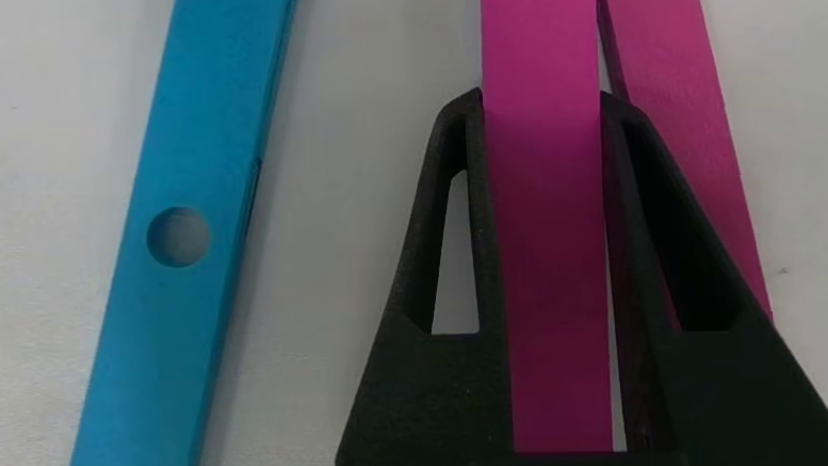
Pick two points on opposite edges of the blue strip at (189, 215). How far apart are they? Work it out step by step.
Actual size ≈ 1.9 cm
Opposite edges: (131, 202), (245, 228)
Size in the image = sqrt((245 - 131)^2 + (228 - 202)^2) = 117 px
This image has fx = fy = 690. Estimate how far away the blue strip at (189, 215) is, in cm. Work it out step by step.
Distance = focal length * actual size / size in the image = 690 * 1.9 / 117 = 11.2 cm
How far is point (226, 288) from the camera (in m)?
0.12
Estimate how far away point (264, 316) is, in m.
0.12
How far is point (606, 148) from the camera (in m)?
0.11
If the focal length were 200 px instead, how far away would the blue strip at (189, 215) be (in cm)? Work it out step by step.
Distance = focal length * actual size / size in the image = 200 * 1.9 / 117 = 3.2 cm
